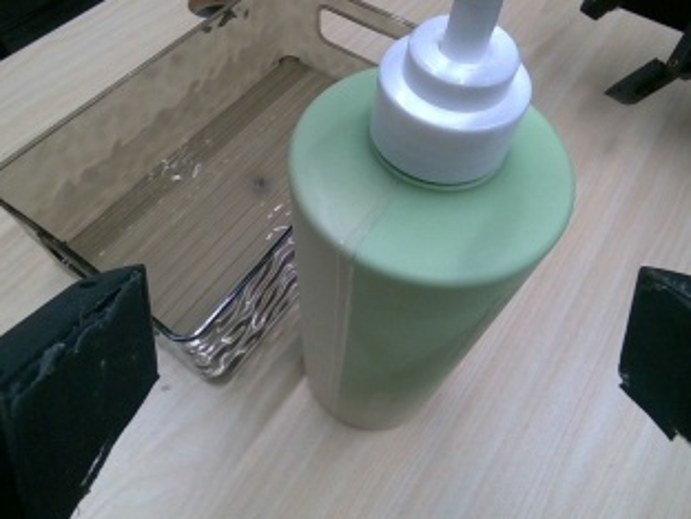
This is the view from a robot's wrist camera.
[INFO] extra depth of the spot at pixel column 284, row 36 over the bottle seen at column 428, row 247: 287mm
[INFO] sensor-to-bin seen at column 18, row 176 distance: 268mm
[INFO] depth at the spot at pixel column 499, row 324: 305mm
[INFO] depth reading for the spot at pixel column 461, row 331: 144mm
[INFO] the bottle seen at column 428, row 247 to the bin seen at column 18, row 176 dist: 258mm
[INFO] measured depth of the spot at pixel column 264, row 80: 407mm
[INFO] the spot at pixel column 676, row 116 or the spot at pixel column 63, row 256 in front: the spot at pixel column 63, row 256
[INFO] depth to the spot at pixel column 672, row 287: 78mm
